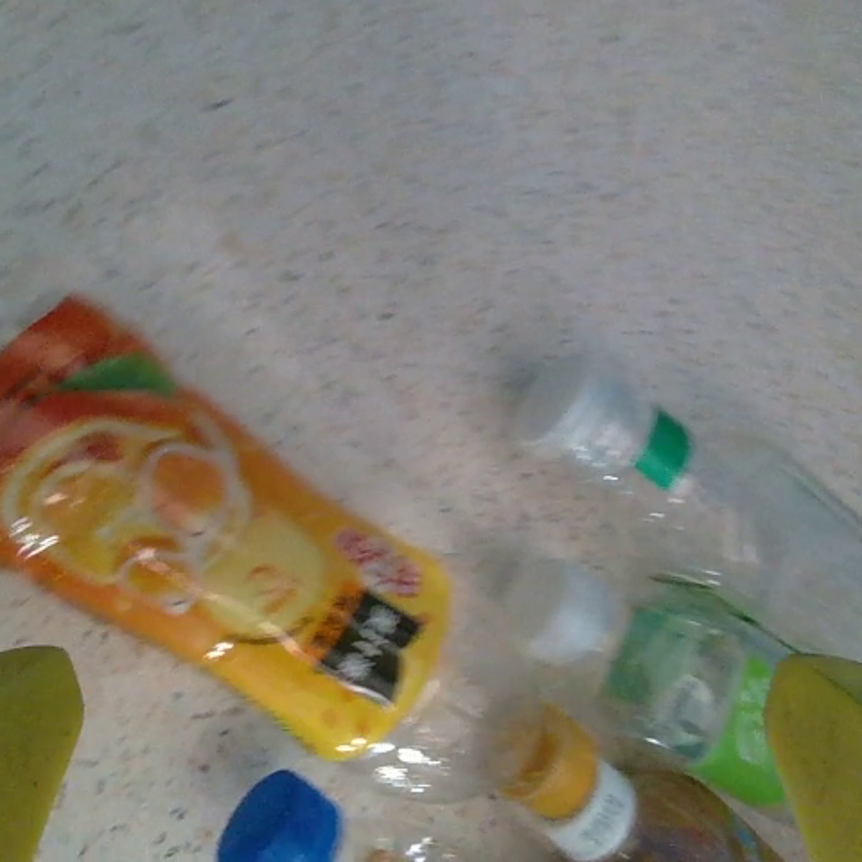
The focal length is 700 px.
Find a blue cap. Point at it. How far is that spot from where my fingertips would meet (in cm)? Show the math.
Where the fingertips would meet: at (420, 686), depth: about 9.3 cm
Blue cap: at (277, 823), depth: about 18.1 cm
Forward = object depth - fingertip depth = 18.1 - 9.3 = 8.8 cm
Right of the fingertips: about -3.6 cm
Down from the fingertips: about 6.8 cm
Straight-line distance = sqrt(forward^2 + right^2 + down^2) = sqrt(8.8^2 + (-3.6)^2 + 6.8^2) = 11.7 cm
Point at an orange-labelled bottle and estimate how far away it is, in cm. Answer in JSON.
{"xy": [196, 539], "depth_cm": 15.6}
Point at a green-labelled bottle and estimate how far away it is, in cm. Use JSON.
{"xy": [699, 674], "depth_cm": 22.9}
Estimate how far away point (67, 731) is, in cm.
9.2
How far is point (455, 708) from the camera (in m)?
0.192
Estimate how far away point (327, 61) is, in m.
0.240
